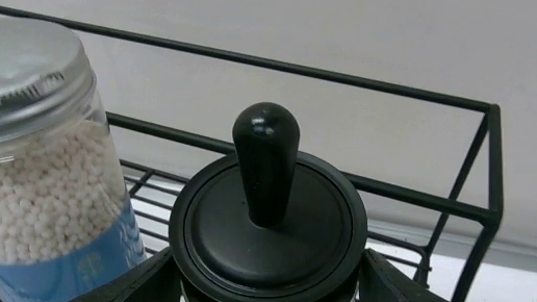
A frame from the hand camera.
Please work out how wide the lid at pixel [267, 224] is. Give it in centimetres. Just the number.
5.8
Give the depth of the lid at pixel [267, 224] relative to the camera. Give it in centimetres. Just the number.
11.7
